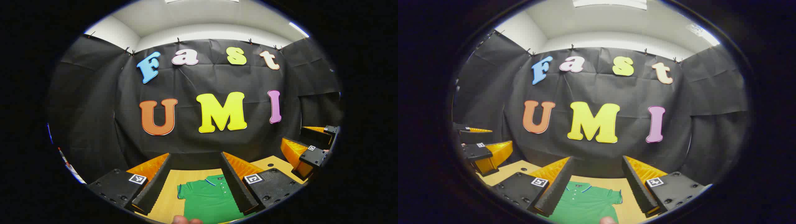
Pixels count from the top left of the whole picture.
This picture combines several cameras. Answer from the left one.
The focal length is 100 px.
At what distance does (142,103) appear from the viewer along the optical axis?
666mm

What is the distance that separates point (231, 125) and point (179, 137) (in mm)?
358

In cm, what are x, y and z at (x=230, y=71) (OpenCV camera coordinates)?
(25.1, -37.2, 67.5)

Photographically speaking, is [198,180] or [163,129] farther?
[163,129]

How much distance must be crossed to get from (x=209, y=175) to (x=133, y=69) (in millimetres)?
1150

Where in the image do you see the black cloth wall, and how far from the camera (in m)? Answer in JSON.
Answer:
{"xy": [199, 146], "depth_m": 0.639}

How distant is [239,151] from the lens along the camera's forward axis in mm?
623

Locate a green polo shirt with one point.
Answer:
[209,200]

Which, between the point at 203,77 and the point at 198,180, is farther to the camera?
the point at 203,77

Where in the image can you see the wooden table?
(166, 202)

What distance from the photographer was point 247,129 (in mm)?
631

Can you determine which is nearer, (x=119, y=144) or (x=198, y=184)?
(x=198, y=184)

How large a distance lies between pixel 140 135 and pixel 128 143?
0.494 ft

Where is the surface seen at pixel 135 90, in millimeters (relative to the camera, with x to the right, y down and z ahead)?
(-502, -213, 672)

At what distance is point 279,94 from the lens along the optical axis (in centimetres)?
61.5

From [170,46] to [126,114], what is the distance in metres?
0.802

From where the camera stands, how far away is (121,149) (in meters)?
0.587

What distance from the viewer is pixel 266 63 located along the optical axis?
2.197ft

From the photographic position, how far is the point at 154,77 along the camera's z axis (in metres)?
0.680

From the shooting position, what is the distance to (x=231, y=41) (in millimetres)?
699
